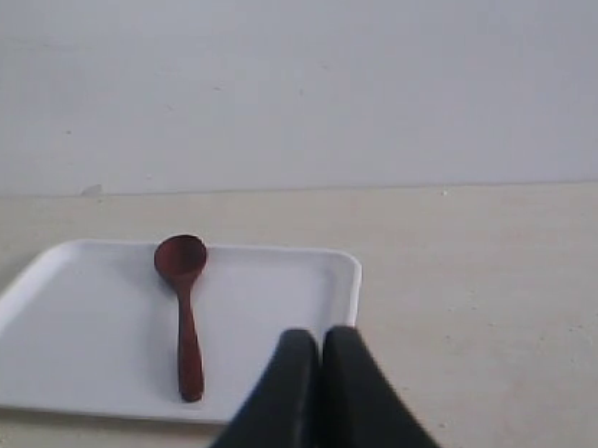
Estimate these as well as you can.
For this image, is the camera closer to the surface at <578, 353> or not, when compared with the surface at <529, 180>? (yes/no)
yes
Depth to the surface at <445, 146>, please.
around 67.9 cm
For this image, determine the depth of the surface at <267, 334>.
around 49.4 cm
Would you say the surface at <507, 442> lies more than 68 cm from where the camera is? (yes/no)
no
Please tell me the depth of the surface at <92, 321> as seen from the camera.
around 51.8 cm
The surface at <71, 419> — depth?
around 43.4 cm
How far does the surface at <507, 442> sit from the surface at <267, 334>?
around 17.3 cm
